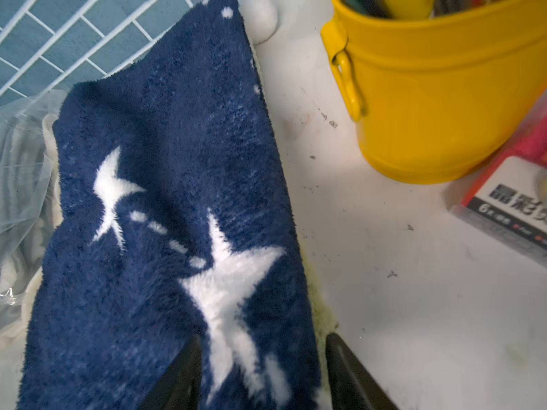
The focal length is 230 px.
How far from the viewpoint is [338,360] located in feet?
0.254

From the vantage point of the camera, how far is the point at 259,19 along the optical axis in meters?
0.259

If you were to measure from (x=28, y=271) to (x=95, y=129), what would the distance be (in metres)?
0.212

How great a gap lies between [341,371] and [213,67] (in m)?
0.201

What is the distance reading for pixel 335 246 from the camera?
0.576 ft

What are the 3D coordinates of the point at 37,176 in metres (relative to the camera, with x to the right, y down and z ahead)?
(-0.363, -0.040, 0.330)

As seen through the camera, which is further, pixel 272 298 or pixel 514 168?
pixel 514 168

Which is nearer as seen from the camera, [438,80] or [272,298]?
[438,80]

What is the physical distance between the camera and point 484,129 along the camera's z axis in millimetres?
114

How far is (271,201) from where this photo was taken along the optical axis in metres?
0.130

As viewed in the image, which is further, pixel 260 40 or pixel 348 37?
pixel 260 40

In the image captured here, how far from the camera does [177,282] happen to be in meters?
0.128

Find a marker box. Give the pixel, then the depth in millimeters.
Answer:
(530,199), 129 millimeters

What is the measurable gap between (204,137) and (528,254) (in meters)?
0.201

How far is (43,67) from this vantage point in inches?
16.31

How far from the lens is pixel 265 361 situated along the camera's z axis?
0.104 meters

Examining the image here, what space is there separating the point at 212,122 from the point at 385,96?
4.43 inches

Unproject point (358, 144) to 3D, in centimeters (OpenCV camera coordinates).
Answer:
(6.7, -4.5, 19.3)
